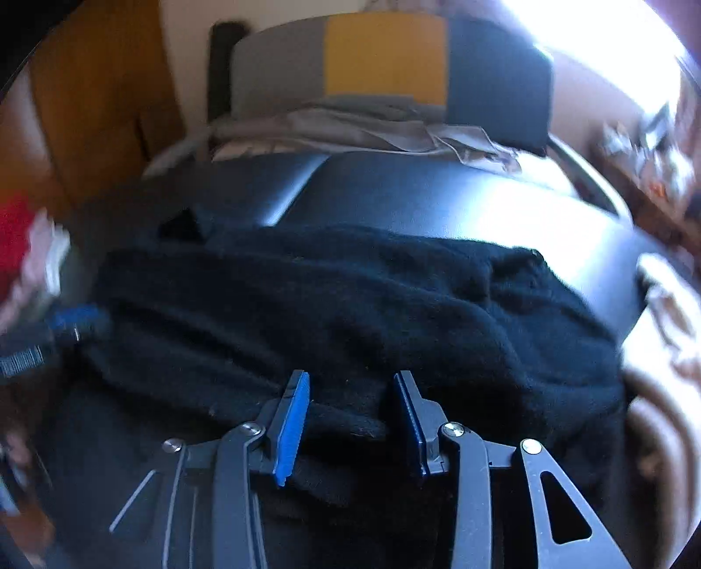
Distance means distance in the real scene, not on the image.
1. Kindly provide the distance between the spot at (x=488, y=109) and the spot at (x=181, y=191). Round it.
88 cm
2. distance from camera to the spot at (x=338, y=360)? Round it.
13 cm
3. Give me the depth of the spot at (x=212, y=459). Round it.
6 cm
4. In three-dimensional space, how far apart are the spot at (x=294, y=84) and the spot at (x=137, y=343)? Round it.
97 cm
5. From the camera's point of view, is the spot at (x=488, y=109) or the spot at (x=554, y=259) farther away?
the spot at (x=488, y=109)
